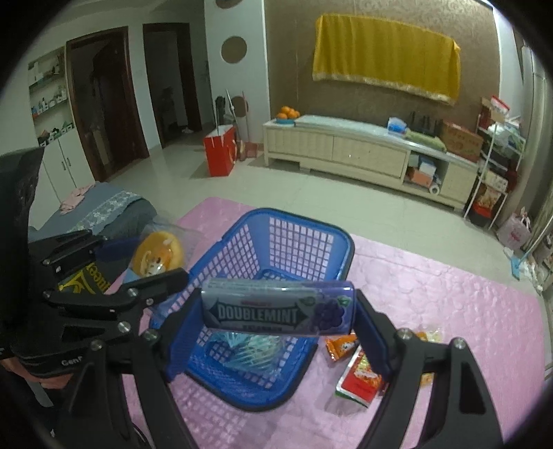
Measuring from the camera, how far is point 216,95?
5.805ft

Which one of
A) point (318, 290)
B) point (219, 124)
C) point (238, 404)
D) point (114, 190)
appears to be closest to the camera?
point (318, 290)

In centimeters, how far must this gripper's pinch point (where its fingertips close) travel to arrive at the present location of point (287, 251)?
24.3

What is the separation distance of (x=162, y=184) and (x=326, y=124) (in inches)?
57.87

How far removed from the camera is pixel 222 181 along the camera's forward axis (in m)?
1.60

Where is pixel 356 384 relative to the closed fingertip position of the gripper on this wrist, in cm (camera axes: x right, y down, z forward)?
(10.3, 16.0, 8.4)

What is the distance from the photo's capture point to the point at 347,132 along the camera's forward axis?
50.49 inches

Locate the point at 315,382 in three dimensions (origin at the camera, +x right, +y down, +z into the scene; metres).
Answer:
(0.055, 0.214, 0.248)

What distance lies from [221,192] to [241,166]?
0.43 m

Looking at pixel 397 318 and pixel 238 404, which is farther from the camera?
pixel 397 318

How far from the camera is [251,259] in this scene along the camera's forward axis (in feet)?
1.23

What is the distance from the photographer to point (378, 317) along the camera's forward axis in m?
0.08

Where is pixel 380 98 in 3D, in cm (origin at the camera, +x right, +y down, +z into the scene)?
(81.0, -107.3, 127.3)

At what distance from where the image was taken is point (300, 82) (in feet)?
4.83

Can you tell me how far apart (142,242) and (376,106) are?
1.81 m

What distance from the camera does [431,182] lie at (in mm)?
1218

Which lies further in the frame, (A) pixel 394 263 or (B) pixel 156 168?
(B) pixel 156 168

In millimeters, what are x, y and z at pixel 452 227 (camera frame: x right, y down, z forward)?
(1226, -53, 1104)

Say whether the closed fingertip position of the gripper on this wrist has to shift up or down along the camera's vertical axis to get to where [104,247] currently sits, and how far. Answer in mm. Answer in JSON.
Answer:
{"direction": "up", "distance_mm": 26}

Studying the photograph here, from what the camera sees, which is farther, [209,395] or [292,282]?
[209,395]

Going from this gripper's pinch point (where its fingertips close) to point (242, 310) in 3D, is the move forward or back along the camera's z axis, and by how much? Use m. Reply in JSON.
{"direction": "back", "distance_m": 0.030}

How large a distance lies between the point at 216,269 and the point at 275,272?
5.50 inches

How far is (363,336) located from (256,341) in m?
0.22

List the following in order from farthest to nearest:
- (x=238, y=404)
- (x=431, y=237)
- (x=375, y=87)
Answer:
(x=375, y=87) → (x=431, y=237) → (x=238, y=404)

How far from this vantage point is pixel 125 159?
244.7 cm

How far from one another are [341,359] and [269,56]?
211.1 cm

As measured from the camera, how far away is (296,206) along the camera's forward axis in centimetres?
131.1
